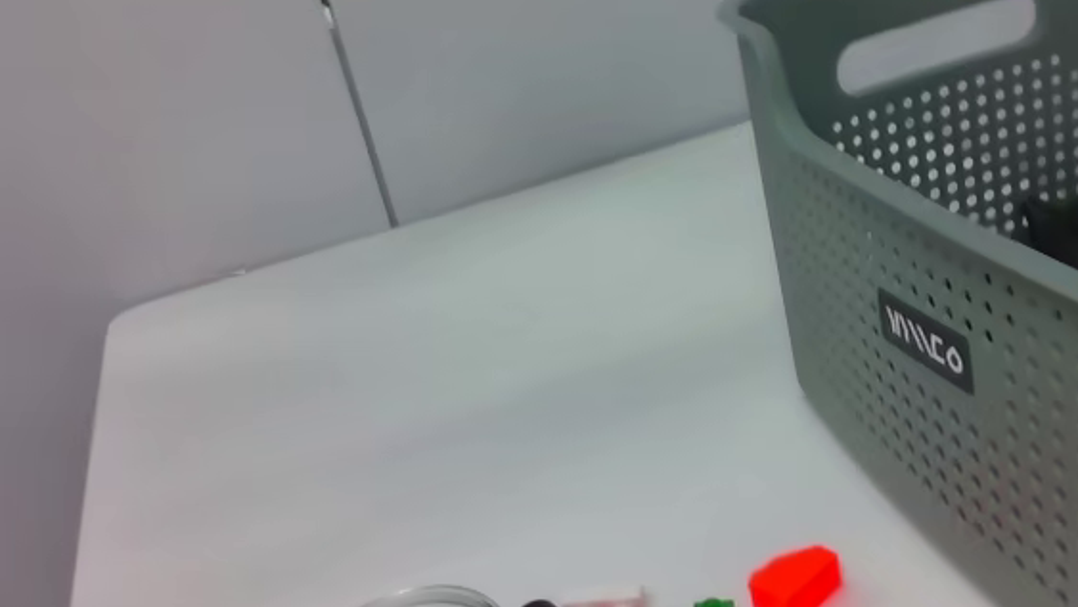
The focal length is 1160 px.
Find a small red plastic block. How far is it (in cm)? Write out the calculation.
Position in the image: (793, 583)
Edges: (774, 560), (818, 605)
Apparent size = sqrt((818 - 774)^2 + (605 - 560)^2) = 63 px
True size ≈ 2.3 cm
Distance from the camera = focal length * true size / apparent size = 1160 * 2.3 / 63 = 42.3 cm
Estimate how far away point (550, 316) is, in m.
0.723
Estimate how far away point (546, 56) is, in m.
0.904
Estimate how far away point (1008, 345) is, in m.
0.361
